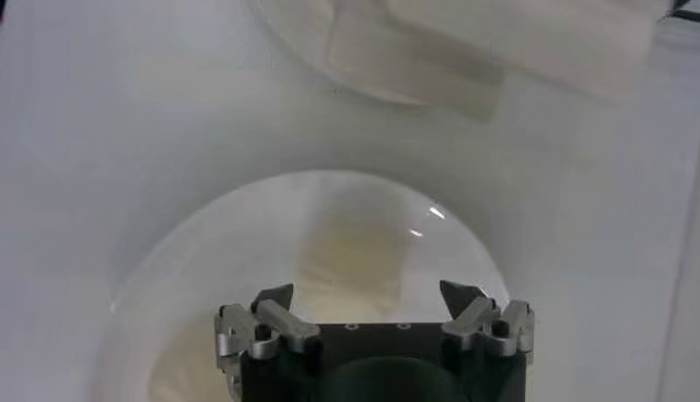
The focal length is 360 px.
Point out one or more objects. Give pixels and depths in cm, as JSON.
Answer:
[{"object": "cream baozi", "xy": [352, 253], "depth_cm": 27.2}]

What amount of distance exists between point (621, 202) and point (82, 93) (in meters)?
0.453

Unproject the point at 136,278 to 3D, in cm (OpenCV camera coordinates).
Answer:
(-13.8, 4.5, 22.8)

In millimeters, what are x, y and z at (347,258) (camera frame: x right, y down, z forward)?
(-4, 38, 272)

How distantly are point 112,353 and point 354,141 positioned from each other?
22.0cm

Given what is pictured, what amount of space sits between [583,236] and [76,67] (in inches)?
16.76

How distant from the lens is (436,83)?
0.295 metres

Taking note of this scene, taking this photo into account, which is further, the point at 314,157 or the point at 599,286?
the point at 599,286

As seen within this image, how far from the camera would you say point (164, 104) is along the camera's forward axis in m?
0.252

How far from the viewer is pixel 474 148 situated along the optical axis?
304mm

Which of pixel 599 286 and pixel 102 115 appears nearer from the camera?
pixel 102 115

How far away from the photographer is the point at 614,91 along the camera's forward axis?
0.333 m

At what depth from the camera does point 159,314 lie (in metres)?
0.239

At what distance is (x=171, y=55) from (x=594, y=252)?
0.391m

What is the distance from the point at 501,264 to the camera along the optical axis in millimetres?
311

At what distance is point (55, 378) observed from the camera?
241mm

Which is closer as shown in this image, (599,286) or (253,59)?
(253,59)

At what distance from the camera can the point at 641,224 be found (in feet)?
1.121
